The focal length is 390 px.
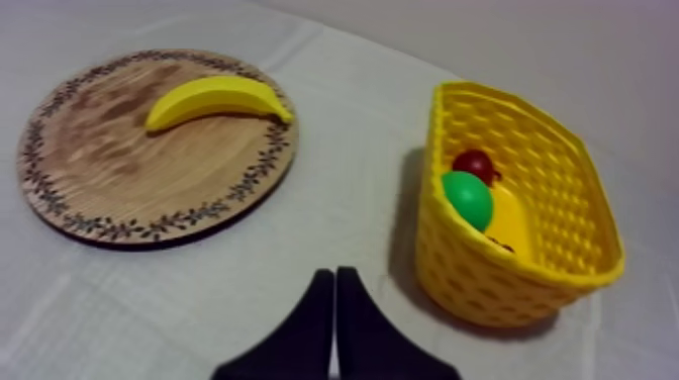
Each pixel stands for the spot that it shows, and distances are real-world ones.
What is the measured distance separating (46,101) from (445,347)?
0.477m

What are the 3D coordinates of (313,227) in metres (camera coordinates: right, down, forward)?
(-0.031, 0.031, 0.332)

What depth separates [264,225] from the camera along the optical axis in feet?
1.051

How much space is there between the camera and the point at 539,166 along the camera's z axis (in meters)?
0.396

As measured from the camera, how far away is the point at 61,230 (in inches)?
10.15

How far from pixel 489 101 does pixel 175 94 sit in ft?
1.040

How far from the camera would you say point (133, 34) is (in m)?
0.478

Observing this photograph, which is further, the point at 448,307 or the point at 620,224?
the point at 620,224

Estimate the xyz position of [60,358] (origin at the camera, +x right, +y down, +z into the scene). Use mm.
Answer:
(-197, 114, 196)

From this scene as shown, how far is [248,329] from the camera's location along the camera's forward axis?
256mm

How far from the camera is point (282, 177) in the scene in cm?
36.2

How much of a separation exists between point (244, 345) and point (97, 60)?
420 mm

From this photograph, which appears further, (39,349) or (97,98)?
(97,98)

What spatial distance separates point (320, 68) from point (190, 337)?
0.389m

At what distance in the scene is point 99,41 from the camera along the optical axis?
44.8cm

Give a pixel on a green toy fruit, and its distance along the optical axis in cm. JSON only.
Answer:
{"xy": [467, 198], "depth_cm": 32.5}

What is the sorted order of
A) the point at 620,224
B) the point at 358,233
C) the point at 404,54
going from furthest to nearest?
the point at 404,54 → the point at 620,224 → the point at 358,233

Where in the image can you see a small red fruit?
(474, 164)

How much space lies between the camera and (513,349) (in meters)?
0.293
